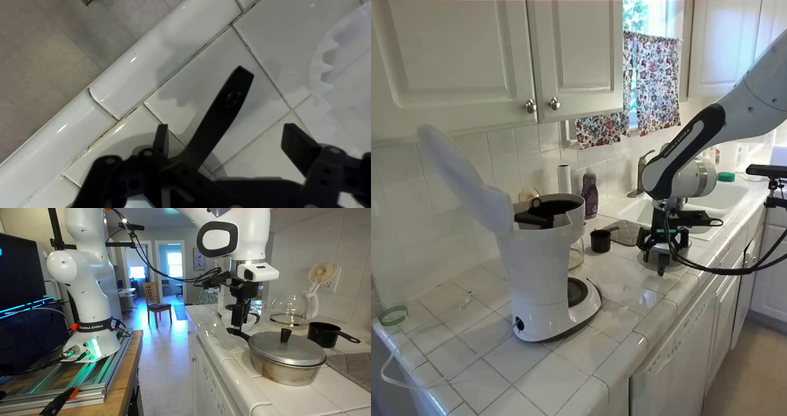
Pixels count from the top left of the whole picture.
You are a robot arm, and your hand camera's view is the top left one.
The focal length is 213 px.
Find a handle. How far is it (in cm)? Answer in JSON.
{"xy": [214, 124], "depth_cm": 15.8}
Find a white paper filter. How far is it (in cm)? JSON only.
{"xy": [345, 101], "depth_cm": 22.9}
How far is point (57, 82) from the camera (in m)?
1.082
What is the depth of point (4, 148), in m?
1.154
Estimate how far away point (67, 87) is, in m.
1.094
